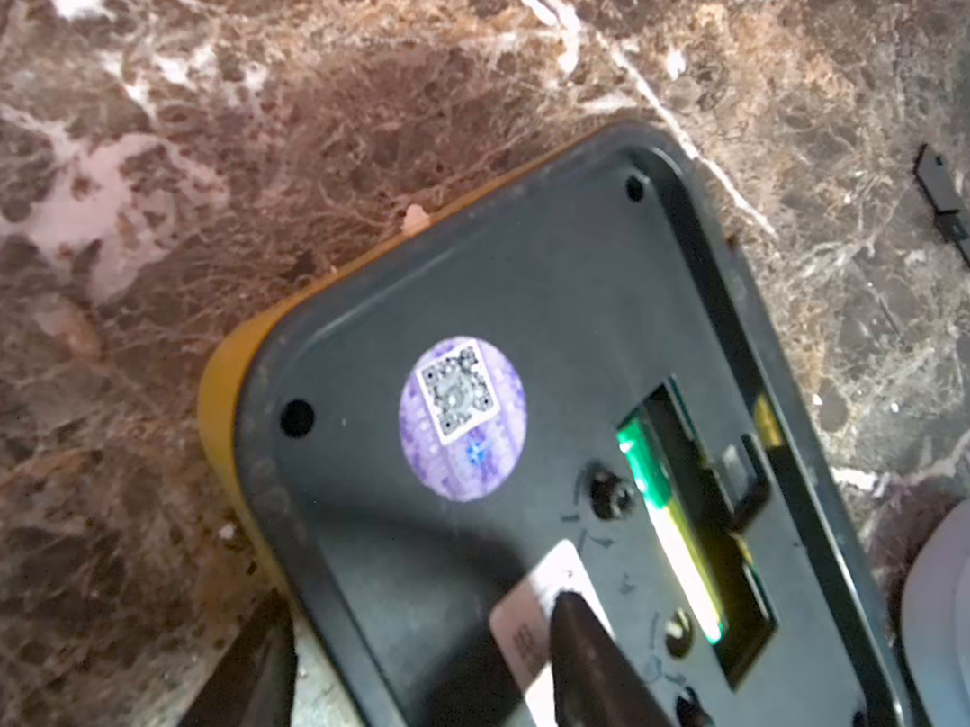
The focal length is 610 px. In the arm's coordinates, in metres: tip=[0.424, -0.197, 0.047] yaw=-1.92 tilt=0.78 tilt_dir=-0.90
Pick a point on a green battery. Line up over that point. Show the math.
Green battery: at (672, 534)
Spot straight below the gripper: (418, 625)
Offset right in the image ~ 0.050 m
Offset up in the image ~ 0.010 m
Image right, in the arm's axes = (cos(yaw), sin(yaw)) = (cos(-1.92), sin(-1.92)) = (-0.342, -0.940)
Image up, in the arm's axes = (-sin(yaw), cos(yaw)) = (0.940, -0.342)
Move = offset right * image right + offset up * image up = 0.050 * (-0.342, -0.940) + 0.010 * (0.940, -0.342) = (-0.008, -0.050) m
New position = tip + move = (0.424, -0.197) + (-0.008, -0.050) = (0.416, -0.247) m
Distance to move = sqrt((-0.008)**2 + (-0.050)**2) = 0.051 m
Already lined up (within 0.02 m)? 0.051 >= 0.02, so no
